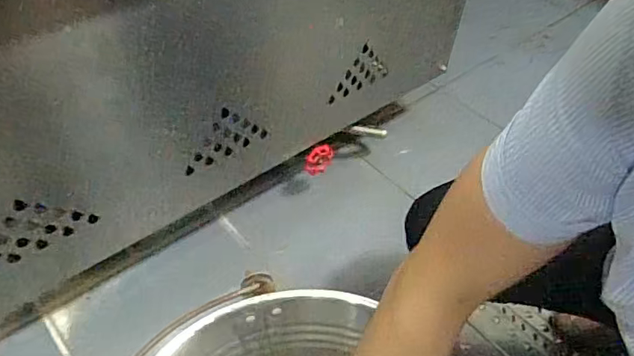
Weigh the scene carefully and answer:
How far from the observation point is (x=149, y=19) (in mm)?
494

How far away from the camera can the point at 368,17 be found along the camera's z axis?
71.8cm

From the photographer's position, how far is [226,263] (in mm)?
831

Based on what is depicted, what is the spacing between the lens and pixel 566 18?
1410 mm

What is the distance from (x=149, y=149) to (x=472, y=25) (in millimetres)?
1020

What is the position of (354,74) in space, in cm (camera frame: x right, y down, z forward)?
(5.7, -15.6, 77.8)

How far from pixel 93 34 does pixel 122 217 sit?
241 millimetres

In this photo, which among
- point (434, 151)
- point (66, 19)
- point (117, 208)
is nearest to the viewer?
point (66, 19)

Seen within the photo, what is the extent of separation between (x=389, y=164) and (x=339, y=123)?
20.1cm

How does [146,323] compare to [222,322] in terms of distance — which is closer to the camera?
[222,322]

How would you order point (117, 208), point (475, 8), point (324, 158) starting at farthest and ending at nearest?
point (475, 8), point (324, 158), point (117, 208)

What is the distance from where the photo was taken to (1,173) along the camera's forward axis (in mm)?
494

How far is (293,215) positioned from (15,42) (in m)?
0.551

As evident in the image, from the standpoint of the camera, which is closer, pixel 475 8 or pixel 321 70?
pixel 321 70

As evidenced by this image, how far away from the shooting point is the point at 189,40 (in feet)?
1.788

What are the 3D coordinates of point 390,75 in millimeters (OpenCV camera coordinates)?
(121, -169, 847)

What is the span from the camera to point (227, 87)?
0.627 metres

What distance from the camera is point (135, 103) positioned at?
559 millimetres

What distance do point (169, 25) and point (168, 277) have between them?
1.377ft

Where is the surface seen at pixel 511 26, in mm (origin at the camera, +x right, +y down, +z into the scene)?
(518, -403, 1374)

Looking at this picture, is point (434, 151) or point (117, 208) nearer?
point (117, 208)

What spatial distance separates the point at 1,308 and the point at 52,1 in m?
0.376

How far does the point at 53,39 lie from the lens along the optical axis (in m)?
0.439
